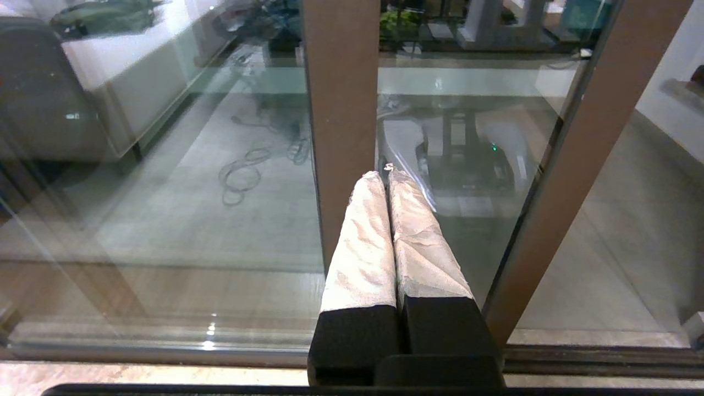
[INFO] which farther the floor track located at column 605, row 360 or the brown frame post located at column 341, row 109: floor track
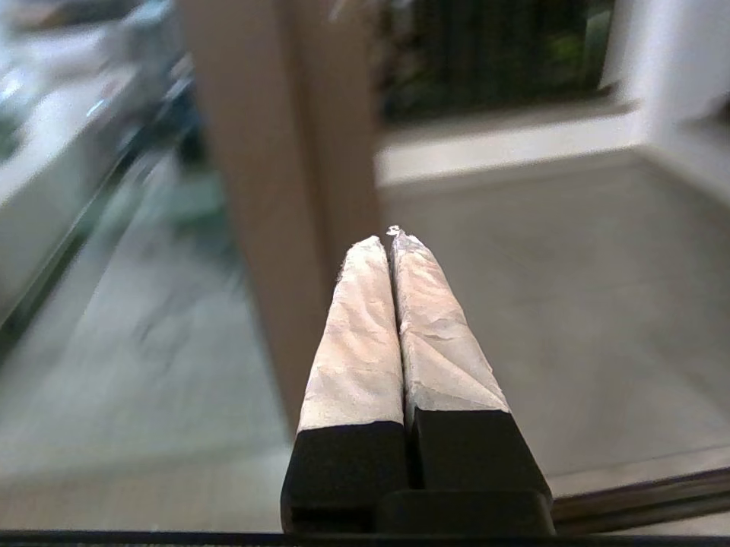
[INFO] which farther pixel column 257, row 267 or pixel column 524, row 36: pixel column 524, row 36
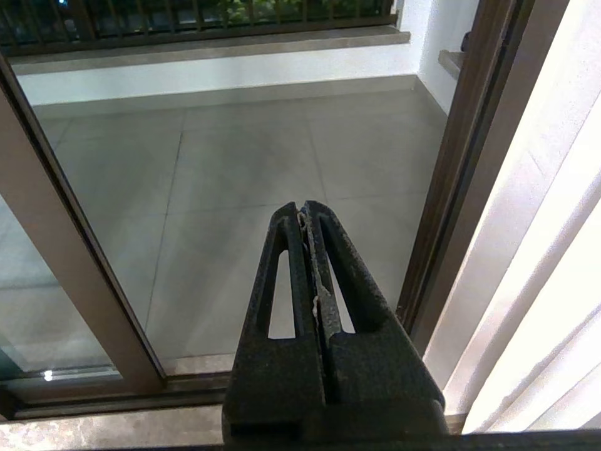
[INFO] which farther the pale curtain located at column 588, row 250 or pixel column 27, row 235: pixel column 27, row 235
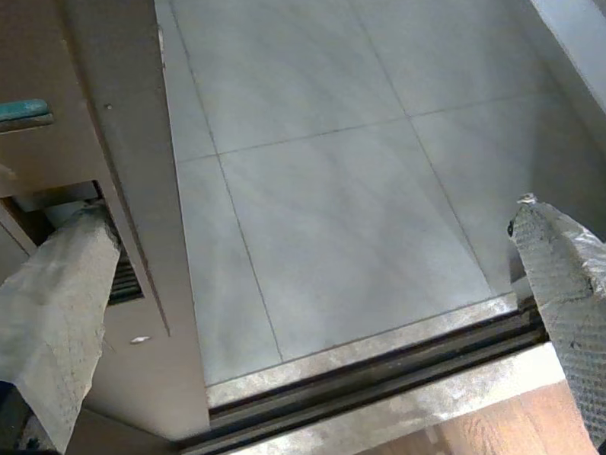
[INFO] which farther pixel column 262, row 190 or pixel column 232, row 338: pixel column 262, row 190
